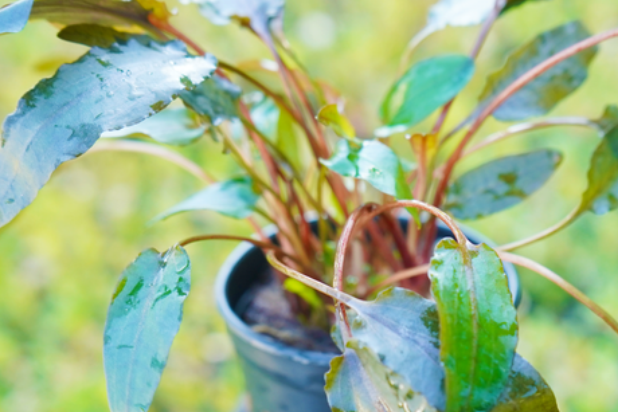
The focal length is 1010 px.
Which is closer to the camera if you compare point (363,404) and the pot rim?
Answer: point (363,404)
Range to the gray plastic pot? Use centimeters.
Answer: 17.8
distance the pot rim at (281,345) and the gray plastic pot at (288,380)
Use centimeters.
Answer: 0.6
Who's closer to the camera, the plant stem at (535,75) or point (430,400)?
Answer: point (430,400)
How far do you reckon the plant stem at (535,75) is from point (406,349)? Use centimeters.
Answer: 6.2
distance from camera to point (406,349)? Use centimeters.
Answer: 14.7
